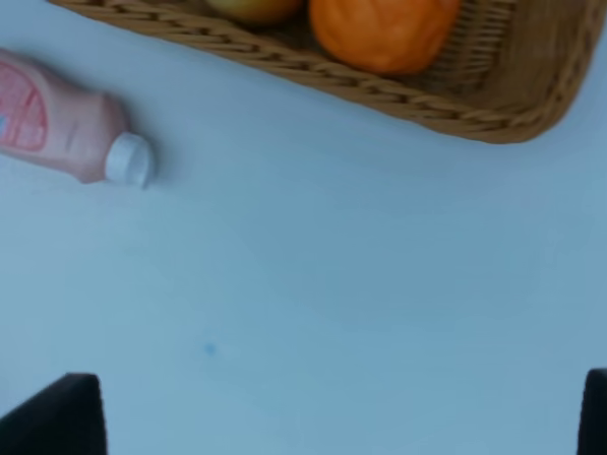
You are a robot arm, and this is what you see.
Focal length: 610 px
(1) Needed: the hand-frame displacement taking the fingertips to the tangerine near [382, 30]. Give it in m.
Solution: 0.023 right / 0.058 up / 0.197 forward
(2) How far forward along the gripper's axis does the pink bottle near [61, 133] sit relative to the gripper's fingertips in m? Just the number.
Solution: 0.229
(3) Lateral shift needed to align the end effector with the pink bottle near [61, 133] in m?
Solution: 0.143 left
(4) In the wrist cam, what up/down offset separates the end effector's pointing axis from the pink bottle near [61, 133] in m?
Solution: 0.005 up
